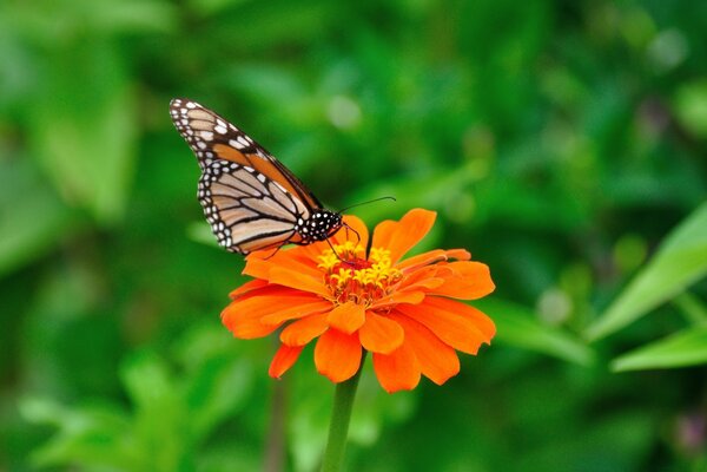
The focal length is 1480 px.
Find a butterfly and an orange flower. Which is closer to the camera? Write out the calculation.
Butterfly: at (249, 187), depth ~ 44.6 cm
Orange flower: at (368, 303), depth ~ 38.8 cm
Depths: 38.8 < 44.6
Answer: orange flower
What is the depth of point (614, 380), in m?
0.632
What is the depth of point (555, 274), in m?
0.626
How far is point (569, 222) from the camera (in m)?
0.613
